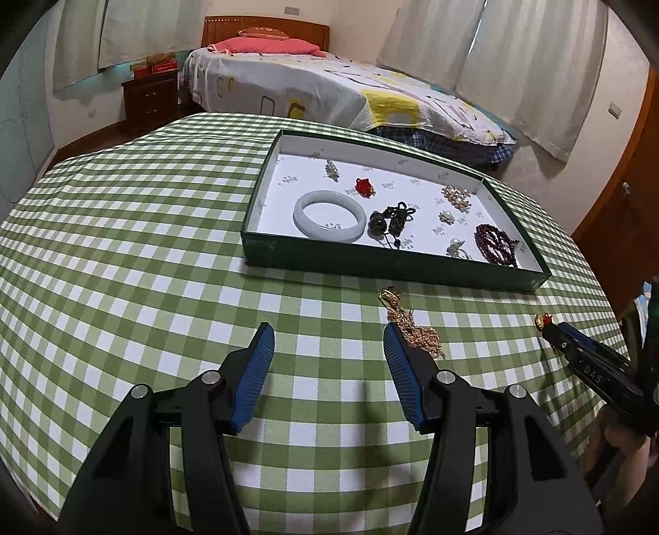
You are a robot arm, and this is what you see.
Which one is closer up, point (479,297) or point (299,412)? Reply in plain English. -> Point (299,412) is nearer.
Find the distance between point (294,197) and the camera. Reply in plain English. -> 254 mm, roughly.
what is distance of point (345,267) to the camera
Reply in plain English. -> It's roughly 193 mm from the lens.
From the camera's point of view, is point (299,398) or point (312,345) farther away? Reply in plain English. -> Point (312,345) is the farther one.
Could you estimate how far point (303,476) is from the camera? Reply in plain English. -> Estimated at 101 mm.
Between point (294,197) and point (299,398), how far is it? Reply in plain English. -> Close to 192 mm.
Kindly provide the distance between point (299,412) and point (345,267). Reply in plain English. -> About 109 mm apart.
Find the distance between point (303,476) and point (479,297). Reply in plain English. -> It's about 213 mm.
